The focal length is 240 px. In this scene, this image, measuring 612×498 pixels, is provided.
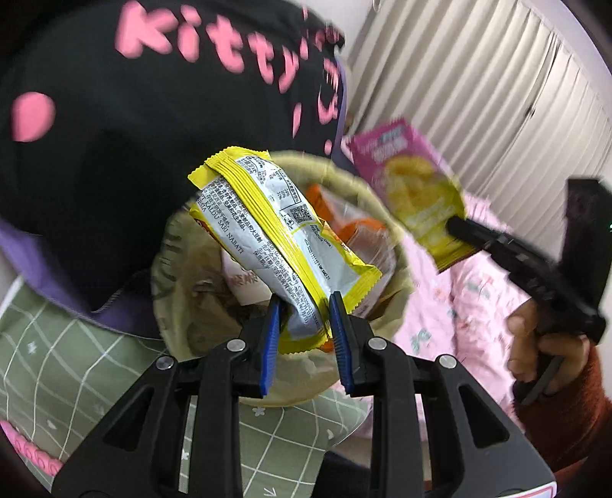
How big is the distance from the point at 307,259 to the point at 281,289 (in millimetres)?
22

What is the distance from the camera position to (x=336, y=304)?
10.9 cm

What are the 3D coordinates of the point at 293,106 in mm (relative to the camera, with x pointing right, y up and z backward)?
(-17, 245, -363)

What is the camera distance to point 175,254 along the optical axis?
6.30 inches

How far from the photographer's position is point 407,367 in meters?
0.06

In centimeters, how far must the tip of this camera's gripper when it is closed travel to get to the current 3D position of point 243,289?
5.2

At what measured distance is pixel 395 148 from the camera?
161mm

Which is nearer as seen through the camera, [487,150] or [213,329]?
[213,329]

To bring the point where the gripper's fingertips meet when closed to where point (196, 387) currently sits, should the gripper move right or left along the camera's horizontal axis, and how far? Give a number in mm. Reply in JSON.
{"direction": "left", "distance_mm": 36}

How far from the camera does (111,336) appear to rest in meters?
0.17

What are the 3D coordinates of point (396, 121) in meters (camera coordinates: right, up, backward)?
(0.075, 0.100, -0.160)

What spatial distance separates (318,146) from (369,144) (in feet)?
1.83

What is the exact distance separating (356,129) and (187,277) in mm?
1911

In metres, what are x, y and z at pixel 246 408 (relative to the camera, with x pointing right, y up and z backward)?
(-0.059, -0.171, -0.199)

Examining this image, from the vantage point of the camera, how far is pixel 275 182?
0.426 ft

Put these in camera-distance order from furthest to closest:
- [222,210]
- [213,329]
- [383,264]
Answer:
[383,264] > [213,329] > [222,210]

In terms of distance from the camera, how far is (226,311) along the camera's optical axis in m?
0.15

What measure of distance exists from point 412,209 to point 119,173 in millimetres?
226

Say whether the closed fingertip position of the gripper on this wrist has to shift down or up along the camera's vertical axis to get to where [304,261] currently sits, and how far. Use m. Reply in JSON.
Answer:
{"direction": "up", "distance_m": 0.027}

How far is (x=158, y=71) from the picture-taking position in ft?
0.41

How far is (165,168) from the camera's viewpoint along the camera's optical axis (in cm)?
16.2

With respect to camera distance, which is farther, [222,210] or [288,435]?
[288,435]

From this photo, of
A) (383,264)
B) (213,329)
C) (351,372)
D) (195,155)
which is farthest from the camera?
(383,264)

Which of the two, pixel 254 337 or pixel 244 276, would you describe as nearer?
pixel 254 337

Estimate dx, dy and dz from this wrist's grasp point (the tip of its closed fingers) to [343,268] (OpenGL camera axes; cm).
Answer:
(2.4, 2.1, -0.5)

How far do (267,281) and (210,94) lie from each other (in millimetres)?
190

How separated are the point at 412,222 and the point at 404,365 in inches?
5.22
